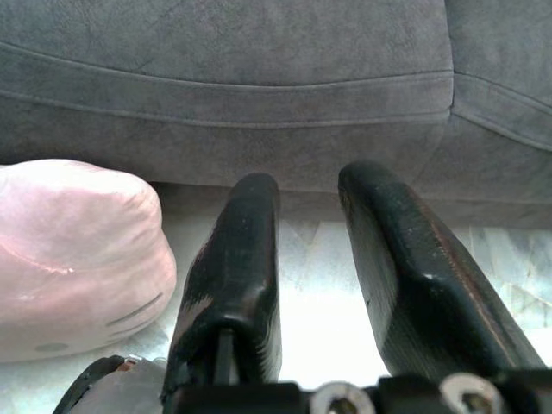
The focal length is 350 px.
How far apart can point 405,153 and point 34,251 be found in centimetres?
37.2

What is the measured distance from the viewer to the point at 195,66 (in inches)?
11.34

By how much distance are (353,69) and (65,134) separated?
27.0 centimetres

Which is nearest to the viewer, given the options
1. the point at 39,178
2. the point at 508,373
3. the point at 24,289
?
the point at 508,373

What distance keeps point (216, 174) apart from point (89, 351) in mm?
339

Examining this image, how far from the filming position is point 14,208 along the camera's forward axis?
292mm

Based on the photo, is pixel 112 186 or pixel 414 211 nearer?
pixel 414 211

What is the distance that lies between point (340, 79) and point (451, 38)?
0.410ft

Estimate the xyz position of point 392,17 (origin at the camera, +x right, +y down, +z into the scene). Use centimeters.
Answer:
(10.4, -16.4, 31.6)

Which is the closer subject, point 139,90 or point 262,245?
point 262,245

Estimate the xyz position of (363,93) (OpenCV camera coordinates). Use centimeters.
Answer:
(7.8, -9.5, 31.8)

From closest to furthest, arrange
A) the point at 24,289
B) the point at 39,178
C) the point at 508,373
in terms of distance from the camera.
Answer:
the point at 508,373 < the point at 39,178 < the point at 24,289

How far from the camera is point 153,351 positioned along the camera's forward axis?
0.523 meters

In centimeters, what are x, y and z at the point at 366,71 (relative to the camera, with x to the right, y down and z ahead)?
(7.9, -11.3, 31.0)

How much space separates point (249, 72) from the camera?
29.6cm

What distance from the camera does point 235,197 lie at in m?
0.079

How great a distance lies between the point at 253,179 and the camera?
0.283 feet

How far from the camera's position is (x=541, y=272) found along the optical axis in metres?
0.725

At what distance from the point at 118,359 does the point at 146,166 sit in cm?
18.7

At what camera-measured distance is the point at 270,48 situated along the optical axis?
0.957 ft

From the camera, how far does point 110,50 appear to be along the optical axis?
0.275m

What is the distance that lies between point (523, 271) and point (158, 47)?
0.799 meters
